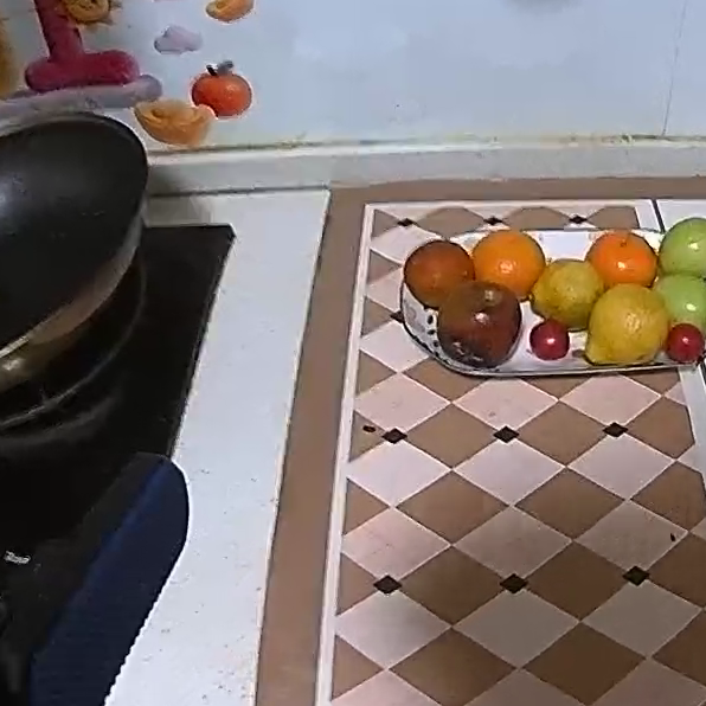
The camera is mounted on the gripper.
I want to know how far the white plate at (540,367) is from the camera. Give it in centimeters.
56.1 centimeters.
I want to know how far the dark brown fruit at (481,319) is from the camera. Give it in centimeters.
53.5 centimeters.
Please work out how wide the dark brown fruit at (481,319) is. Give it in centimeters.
6.3 centimeters.
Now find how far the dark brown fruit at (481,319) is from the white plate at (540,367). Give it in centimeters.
6.8 centimeters.
